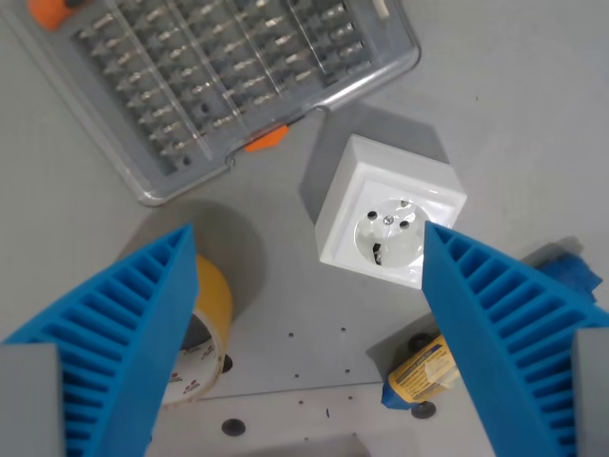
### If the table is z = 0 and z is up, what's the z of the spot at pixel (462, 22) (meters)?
0.000 metres.

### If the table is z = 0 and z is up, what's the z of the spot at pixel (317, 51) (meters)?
0.016 metres.

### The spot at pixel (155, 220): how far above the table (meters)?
0.000 metres.

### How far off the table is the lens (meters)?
0.317 metres.

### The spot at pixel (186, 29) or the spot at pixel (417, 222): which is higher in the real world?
The spot at pixel (417, 222).

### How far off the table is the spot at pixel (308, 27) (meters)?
0.016 metres.

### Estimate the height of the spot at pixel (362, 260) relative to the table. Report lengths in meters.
0.051 metres.

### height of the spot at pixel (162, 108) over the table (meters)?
0.016 metres.

